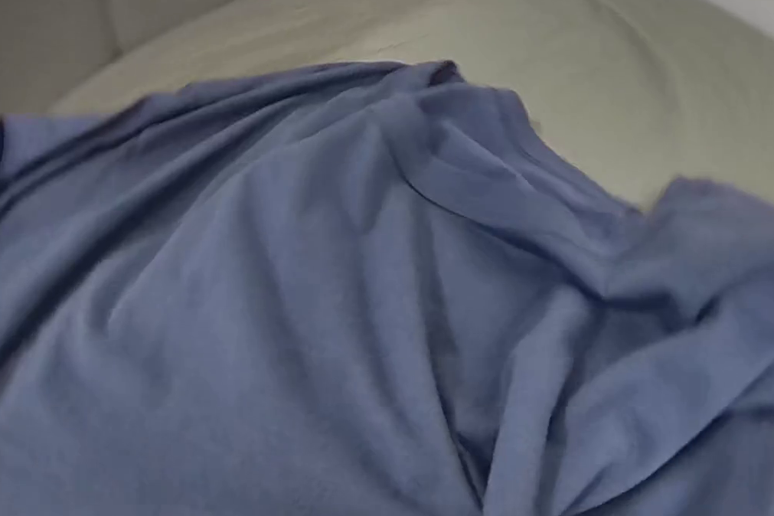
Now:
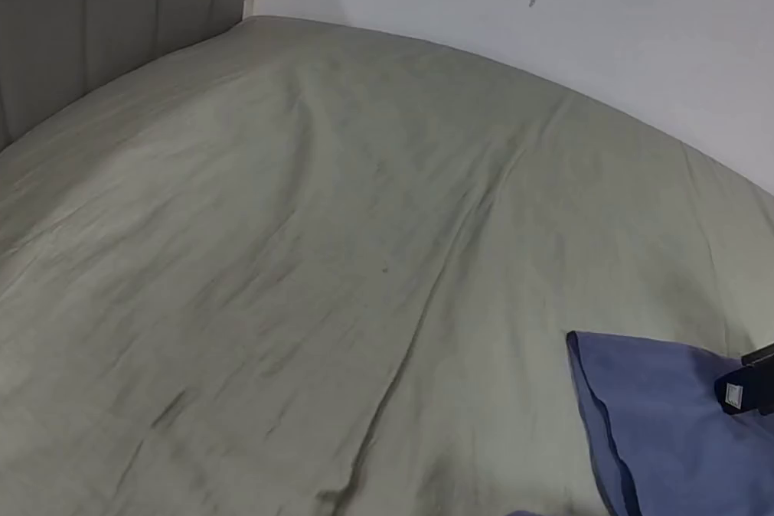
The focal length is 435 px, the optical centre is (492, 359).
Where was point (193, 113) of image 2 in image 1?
out of view
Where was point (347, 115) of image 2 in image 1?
[656, 32]
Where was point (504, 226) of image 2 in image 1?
out of view
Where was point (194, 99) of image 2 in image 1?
out of view
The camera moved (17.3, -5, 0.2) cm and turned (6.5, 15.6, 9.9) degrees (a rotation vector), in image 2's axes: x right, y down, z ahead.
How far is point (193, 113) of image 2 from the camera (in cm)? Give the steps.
In image 1: out of view, so can't triangulate
Depth ≈ 35.0 cm
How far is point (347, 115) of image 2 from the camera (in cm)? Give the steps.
In image 1: (656, 32)
Lens distortion: too large to triangulate
Depth ≈ 42.6 cm
